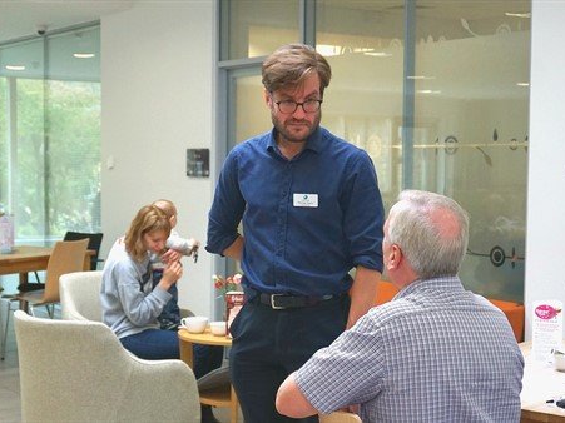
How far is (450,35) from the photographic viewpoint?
20.7 ft

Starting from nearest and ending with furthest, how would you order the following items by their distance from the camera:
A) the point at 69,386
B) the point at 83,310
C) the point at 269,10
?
the point at 69,386
the point at 83,310
the point at 269,10

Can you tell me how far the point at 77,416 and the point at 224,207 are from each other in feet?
4.74

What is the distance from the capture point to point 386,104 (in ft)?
22.3

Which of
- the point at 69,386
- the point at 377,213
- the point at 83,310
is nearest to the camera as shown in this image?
the point at 377,213

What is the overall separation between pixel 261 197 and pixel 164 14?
602 cm

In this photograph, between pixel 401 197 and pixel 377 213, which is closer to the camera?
pixel 401 197

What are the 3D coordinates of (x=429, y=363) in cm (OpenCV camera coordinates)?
(30, 31, 209)

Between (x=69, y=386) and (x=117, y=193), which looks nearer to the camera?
(x=69, y=386)

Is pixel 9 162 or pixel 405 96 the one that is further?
pixel 9 162

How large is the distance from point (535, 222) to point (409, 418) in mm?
3880

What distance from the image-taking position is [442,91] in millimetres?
6371

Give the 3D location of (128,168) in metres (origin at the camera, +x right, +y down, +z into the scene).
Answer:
(-1.39, -0.39, 9.17)

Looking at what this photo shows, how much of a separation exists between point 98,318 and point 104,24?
4662 mm

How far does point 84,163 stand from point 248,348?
769 cm

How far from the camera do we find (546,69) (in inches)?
224

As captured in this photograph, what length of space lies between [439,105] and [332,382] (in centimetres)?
450

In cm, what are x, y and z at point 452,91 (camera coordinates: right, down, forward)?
(104, -73, 630)

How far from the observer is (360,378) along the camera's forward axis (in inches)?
82.5

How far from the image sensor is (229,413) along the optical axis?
5950 millimetres

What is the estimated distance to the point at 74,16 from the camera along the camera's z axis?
953cm

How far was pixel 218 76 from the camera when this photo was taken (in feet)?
26.5

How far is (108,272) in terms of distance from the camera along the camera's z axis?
5.09 meters
